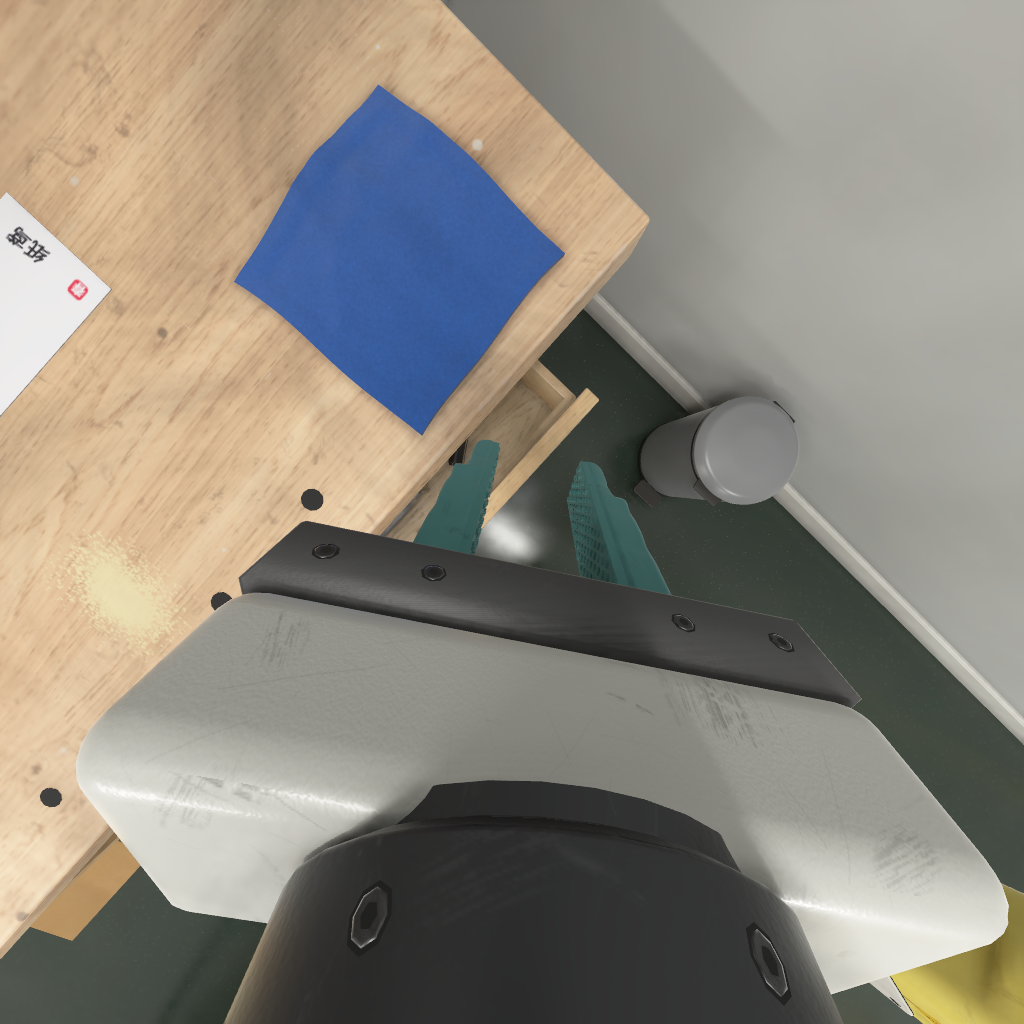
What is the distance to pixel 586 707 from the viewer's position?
0.051 m

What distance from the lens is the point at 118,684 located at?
0.313m

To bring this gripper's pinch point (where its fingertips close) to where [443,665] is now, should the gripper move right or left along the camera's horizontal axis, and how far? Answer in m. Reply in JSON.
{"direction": "left", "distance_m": 0.022}

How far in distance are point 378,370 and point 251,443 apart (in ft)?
0.402

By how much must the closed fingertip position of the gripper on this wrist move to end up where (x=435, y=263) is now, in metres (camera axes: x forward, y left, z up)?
(0.102, 0.073, 0.178)

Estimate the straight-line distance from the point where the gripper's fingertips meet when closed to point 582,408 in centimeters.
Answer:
19.9

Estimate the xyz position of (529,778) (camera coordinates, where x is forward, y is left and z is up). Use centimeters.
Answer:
(4.1, -0.2, -3.1)

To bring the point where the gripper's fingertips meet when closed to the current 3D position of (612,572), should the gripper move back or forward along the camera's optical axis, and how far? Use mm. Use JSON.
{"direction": "back", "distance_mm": 81}

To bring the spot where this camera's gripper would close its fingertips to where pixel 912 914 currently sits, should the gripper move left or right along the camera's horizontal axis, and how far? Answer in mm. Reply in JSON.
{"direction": "right", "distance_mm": 34}

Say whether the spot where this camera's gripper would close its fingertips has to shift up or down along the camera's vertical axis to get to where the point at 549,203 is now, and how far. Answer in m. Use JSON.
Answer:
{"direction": "up", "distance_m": 0.227}

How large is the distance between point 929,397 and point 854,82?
478 millimetres

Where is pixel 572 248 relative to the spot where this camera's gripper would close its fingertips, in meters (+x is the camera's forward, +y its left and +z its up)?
(0.107, -0.037, 0.194)

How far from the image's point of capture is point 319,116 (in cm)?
27.8

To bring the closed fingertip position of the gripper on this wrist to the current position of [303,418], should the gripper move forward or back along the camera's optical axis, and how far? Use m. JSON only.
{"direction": "forward", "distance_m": 0.113}

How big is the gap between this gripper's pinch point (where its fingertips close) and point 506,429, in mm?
288

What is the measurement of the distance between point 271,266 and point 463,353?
0.163 m

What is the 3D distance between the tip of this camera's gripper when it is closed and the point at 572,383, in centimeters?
107.0

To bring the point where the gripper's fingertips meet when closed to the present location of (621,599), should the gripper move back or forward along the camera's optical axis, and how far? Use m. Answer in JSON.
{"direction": "back", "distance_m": 0.110}

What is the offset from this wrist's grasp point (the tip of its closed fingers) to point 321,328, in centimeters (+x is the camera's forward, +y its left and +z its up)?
(10.3, 16.4, 12.7)

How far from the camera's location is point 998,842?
135.2 cm
